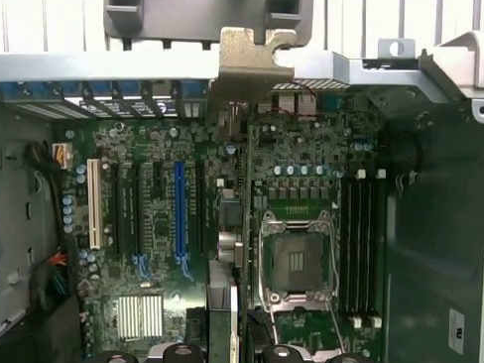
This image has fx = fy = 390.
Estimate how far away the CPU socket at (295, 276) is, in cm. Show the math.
Physical size ~ 8.7 cm
Edges: (295, 220), (296, 307)
Size in the image = sqrt((296 - 295)**2 + (307 - 220)**2) = 87 px
Distance = focal length * physical size / size in the image = 390 * 8.7 / 87 = 39.0 cm
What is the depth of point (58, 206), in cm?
37.6
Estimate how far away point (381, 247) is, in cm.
39.2
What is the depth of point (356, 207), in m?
0.39
